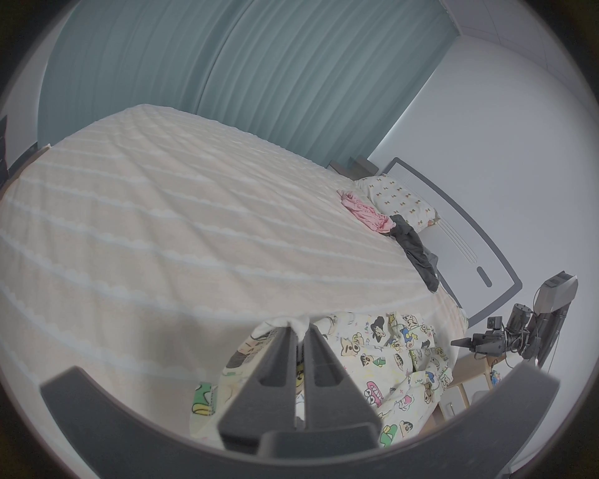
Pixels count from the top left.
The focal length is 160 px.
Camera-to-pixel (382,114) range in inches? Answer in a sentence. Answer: From the lens, pixel (382,114) is about 50.2 in away.
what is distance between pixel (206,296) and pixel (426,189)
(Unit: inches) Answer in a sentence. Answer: Measured point to point, pixel (206,296) and pixel (426,189) are 61.3 in apart.
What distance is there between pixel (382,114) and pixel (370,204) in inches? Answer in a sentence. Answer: The real-world distance between pixel (382,114) and pixel (370,204) is approximately 43.1 in.
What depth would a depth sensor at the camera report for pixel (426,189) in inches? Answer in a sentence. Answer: Seen from the camera, pixel (426,189) lies at a depth of 42.7 in.
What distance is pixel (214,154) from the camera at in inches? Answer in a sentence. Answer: Pixel (214,154) is at a depth of 18.5 in.
